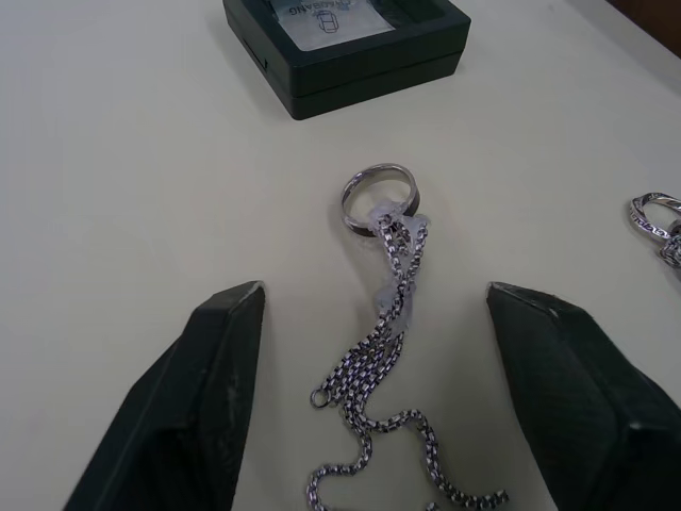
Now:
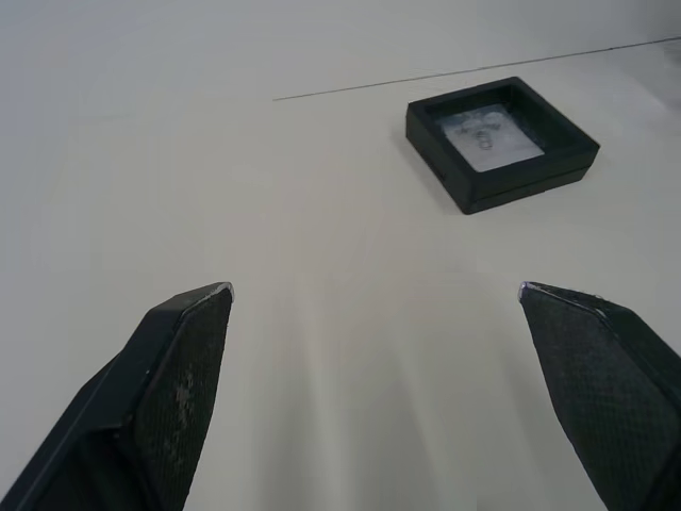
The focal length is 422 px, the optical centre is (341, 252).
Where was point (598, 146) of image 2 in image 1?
[469, 20]
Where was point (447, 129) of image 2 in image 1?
[278, 6]
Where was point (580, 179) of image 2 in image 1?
[452, 73]
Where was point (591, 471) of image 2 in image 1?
on the gripper
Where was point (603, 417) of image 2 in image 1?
on the gripper
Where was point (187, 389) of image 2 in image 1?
on the gripper
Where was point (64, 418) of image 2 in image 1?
on the gripper
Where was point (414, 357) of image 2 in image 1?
hidden
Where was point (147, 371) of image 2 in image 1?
on the gripper
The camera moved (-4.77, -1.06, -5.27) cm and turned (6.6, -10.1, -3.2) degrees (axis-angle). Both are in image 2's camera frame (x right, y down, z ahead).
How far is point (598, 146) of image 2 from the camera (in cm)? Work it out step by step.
Match in image 1: (469, 20)
Lens distortion: small
With the camera's turn undone = (469, 20) rotated by (-6.6, 10.1, 3.2) degrees = (558, 75)
Shift in y = 75 - 146 = -71 px
Pixels from centre = 75 - 252 = -177 px
Depth = (focal length * move down - pixels from centre * move ahead) / shift = (422 * (-1.06) - (-177) * (-5.27)) / (-71) = (-447.32 - 932.79) / (-71) = -1380.11 / (-71) = 19.4 cm
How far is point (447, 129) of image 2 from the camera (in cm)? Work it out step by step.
Match in image 1: (278, 6)
Lens distortion: small
With the camera's turn undone = (278, 6) rotated by (-6.6, 10.1, 3.2) degrees = (366, 68)
Shift in x = 366 - 447 = -81 px
Pixels from centre = 366 - 341 = 25 px
Depth = (focal length * move right - pixels from centre * move ahead) / shift = (422 * (-4.77) - 25 * (-5.27)) / (-81) = (-2012.94 - (-131.75)) / (-81) = -1881.19 / (-81) = 23.2 cm
